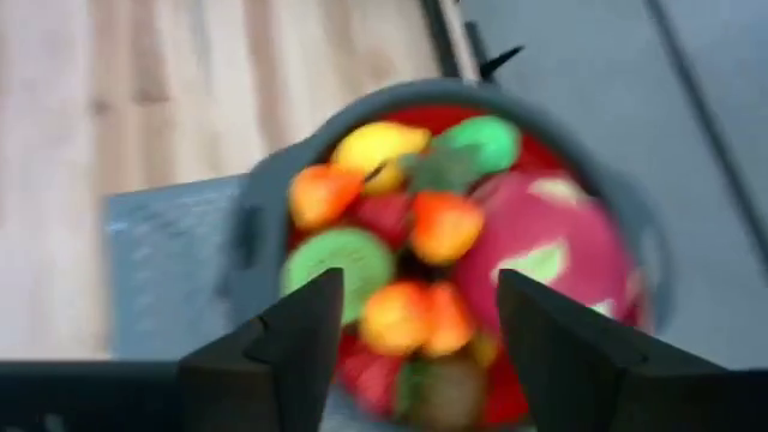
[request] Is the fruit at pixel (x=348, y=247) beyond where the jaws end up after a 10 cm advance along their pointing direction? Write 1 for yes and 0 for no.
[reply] 0
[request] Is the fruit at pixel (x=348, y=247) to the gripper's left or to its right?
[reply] left
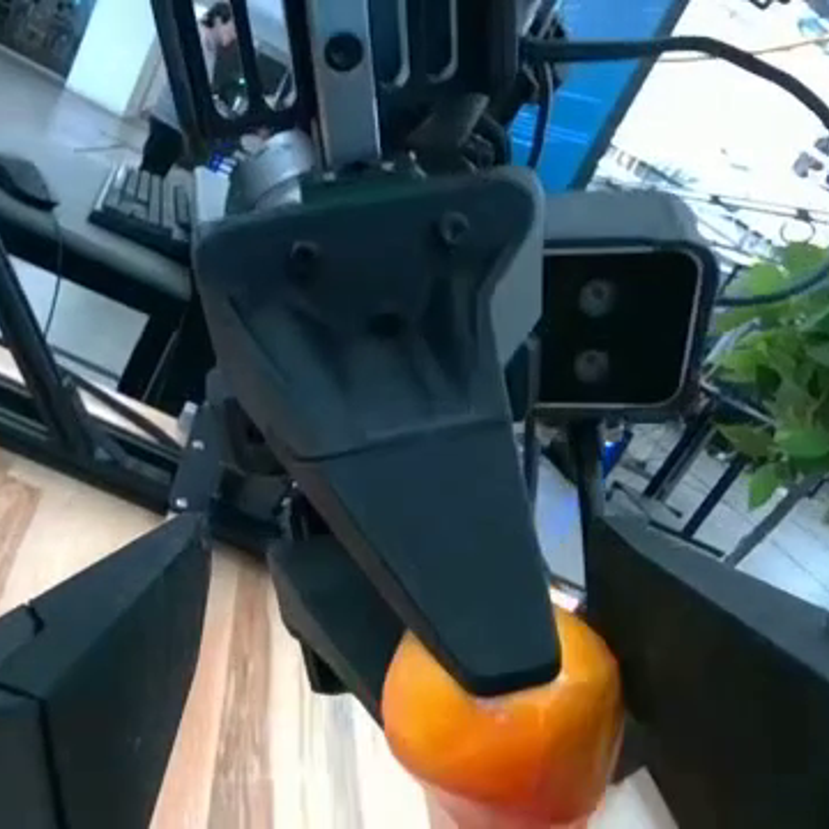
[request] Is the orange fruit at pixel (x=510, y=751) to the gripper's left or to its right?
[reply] right
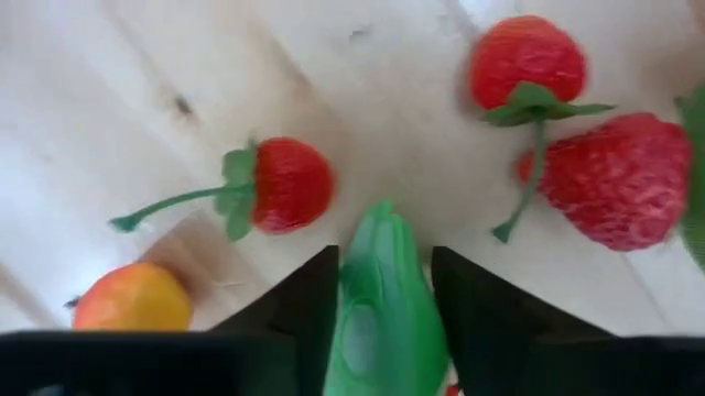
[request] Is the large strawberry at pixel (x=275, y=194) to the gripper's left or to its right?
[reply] left
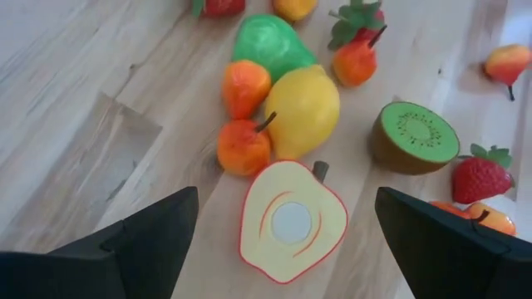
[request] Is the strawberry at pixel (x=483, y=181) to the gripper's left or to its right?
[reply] right
